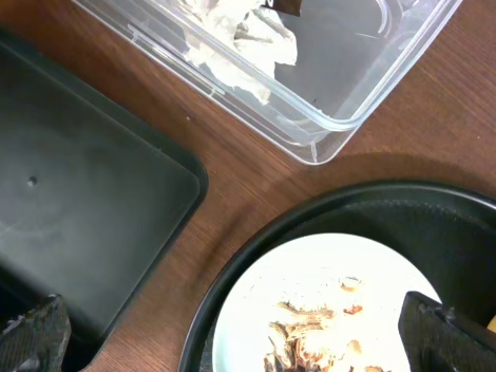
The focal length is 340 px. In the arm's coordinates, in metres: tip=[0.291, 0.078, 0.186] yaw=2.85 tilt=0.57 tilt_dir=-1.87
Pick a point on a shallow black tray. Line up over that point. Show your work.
Shallow black tray: pixel (491, 259)
Where the gripper would land: (234, 258)
Offset right in the picture ≈ 0.220 m
Offset up in the picture ≈ 0.000 m
Picture right, in the arm's axes = (cos(yaw), sin(yaw)) = (cos(2.85), sin(2.85)) = (-0.958, 0.287)
Picture up, in the arm's axes = (-sin(yaw), cos(yaw)) = (-0.287, -0.958)
Move = offset right × picture right + offset up × picture up = 0.220 × (-0.958, 0.287) + 0.000 × (-0.287, -0.958) = (-0.211, 0.063) m
Target = tip + move = (0.291, 0.078) + (-0.211, 0.063) = (0.080, 0.141) m
Length of the move = √((-0.211)² + 0.063²) = 0.220 m
Lined up before moving (within 0.02 m)? 0.220 ≥ 0.02, so no
